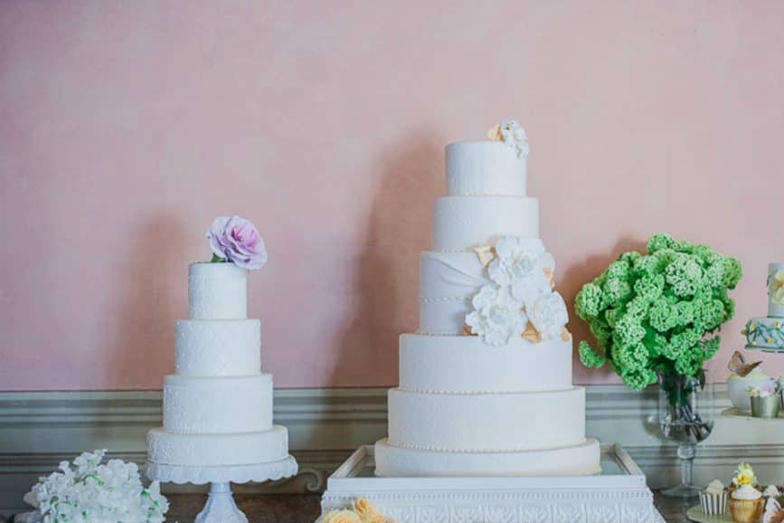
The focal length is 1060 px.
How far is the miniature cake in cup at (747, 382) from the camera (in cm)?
292.6
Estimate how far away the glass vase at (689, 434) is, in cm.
315.0
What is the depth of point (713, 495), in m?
2.822
